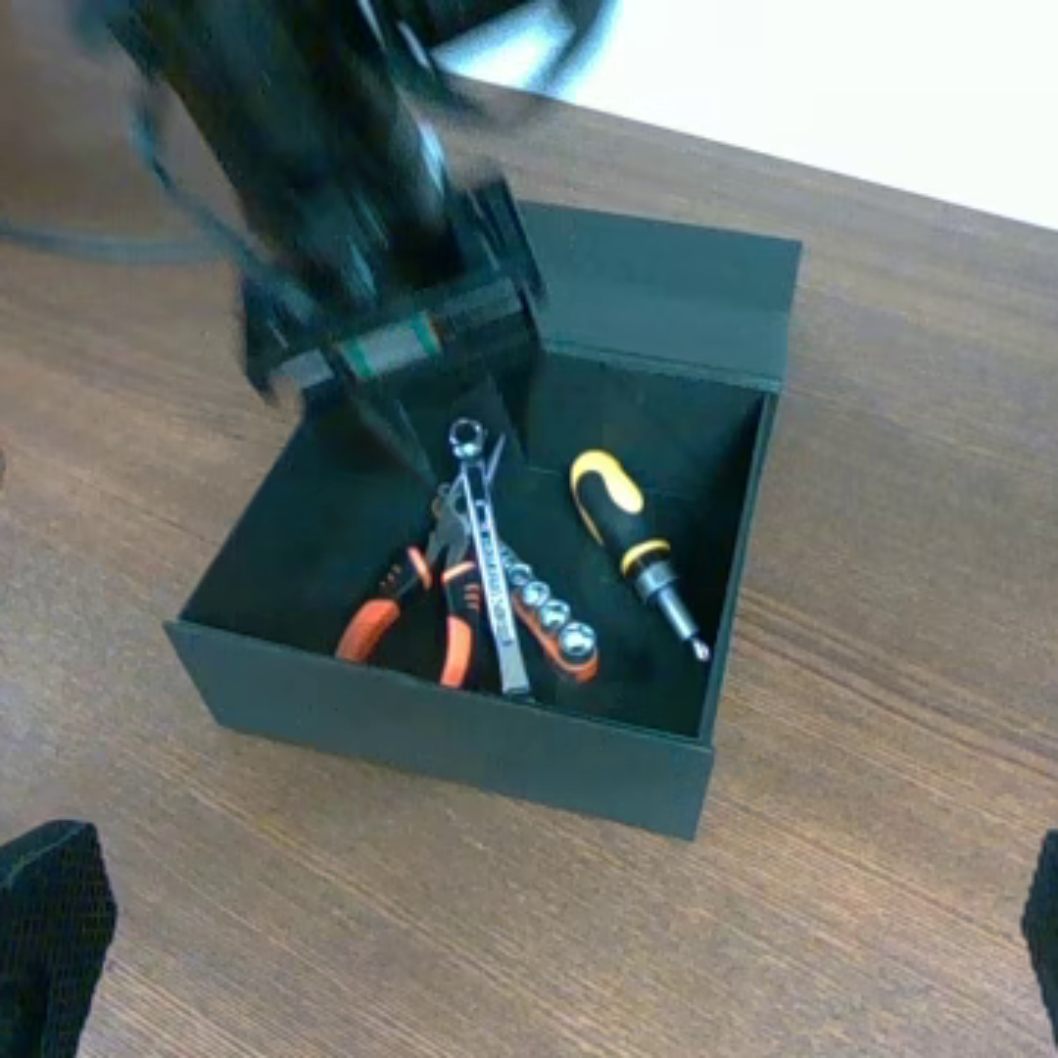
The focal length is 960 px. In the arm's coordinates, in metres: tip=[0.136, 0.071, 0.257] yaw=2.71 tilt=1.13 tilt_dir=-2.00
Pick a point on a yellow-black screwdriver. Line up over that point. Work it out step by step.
Yellow-black screwdriver: at (612, 504)
Spot straight below the gripper: below the picture
Gap right in the picture ≈ 0.020 m
Gap up in the picture ≈ 0.263 m
Picture right, in the arm's axes = (cos(yaw), sin(yaw)) = (cos(2.71), sin(2.71)) = (-0.908, 0.418)
Picture up, in the arm's axes = (-sin(yaw), cos(yaw)) = (-0.418, -0.908)
Move = gap right × picture right + gap up × picture up = 0.020 × (-0.908, 0.418) + 0.263 × (-0.418, -0.908) = (-0.128, -0.230) m
Goal = tip + move = (0.136, 0.071) + (-0.128, -0.230) = (0.008, -0.159) m
Distance to move = √((-0.128)² + (-0.230)²) = 0.263 m
Lined up before moving (within 0.02 m)? 0.263 ≥ 0.02, so no
